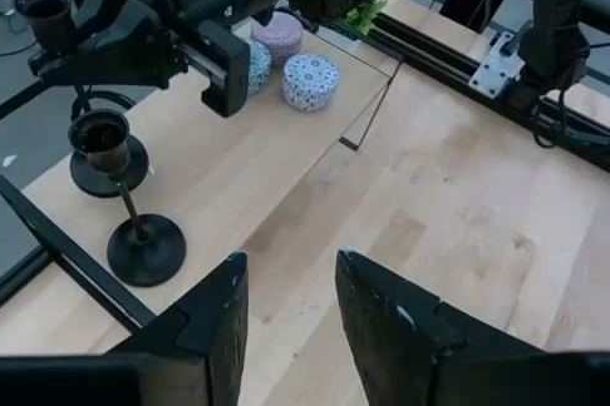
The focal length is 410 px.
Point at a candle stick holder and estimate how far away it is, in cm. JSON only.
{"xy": [146, 248], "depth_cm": 34.7}
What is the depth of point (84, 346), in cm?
45.3
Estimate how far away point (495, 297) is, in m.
0.524
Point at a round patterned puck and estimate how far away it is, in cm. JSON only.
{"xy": [311, 78], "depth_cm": 43.7}
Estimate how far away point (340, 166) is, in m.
0.612
